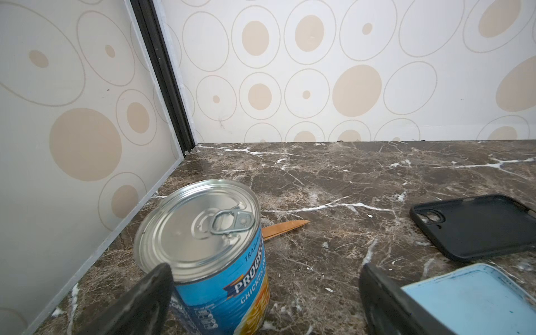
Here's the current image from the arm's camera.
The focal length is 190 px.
Query: what sideways move puts the gripper in line with the black case at (486, 226)? I need it in cm.
Result: Right 28.0 cm.
